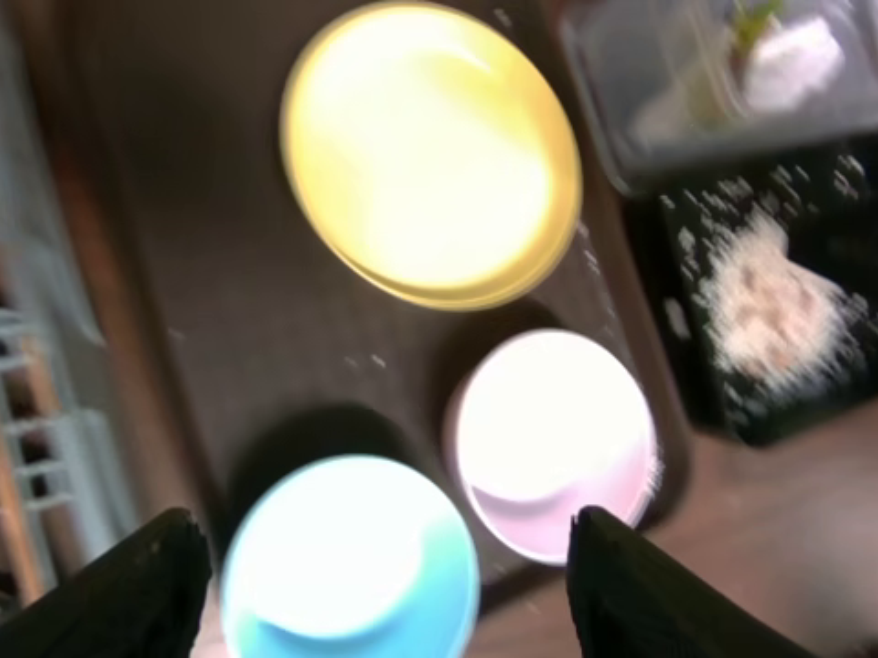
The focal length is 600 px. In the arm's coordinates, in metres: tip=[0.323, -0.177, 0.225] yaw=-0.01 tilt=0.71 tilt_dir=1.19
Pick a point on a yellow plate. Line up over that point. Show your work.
Yellow plate: pixel (432, 161)
Spot straight below the gripper: (245, 473)
Offset right in the picture ~ 0.102 m
Offset up in the picture ~ 0.186 m
Picture right, in the arm's axes = (cos(yaw), sin(yaw)) = (cos(-0.01), sin(-0.01)) = (1.000, -0.010)
Picture up, in the arm's axes = (-sin(yaw), cos(yaw)) = (0.010, 1.000)
Move = offset right * picture right + offset up * picture up = 0.102 * (1.000, -0.010) + 0.186 * (0.010, 1.000) = (0.104, 0.185) m
New position = tip + move = (0.323, -0.177) + (0.104, 0.185) = (0.427, 0.008) m
Distance to move = sqrt(0.104**2 + 0.185**2) = 0.212 m
Already lined up (within 0.02 m)? 0.212 >= 0.02, so no
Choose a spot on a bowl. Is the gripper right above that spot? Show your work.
Bowl: pixel (350, 573)
Spot straight below the gripper: (245, 473)
Offset right in the picture ~ 0.058 m
Offset up in the picture ~ -0.051 m
Picture right, in the arm's axes = (cos(yaw), sin(yaw)) = (cos(-0.01), sin(-0.01)) = (1.000, -0.010)
Picture up, in the arm's axes = (-sin(yaw), cos(yaw)) = (0.010, 1.000)
Move = offset right * picture right + offset up * picture up = 0.058 * (1.000, -0.010) + (-0.051) * (0.010, 1.000) = (0.057, -0.052) m
New position = tip + move = (0.323, -0.177) + (0.057, -0.052) = (0.380, -0.229) m
Distance to move = sqrt(0.057**2 + (-0.052)**2) = 0.077 m
Lined up (within 0.02 m)? 0.077 >= 0.02, so no
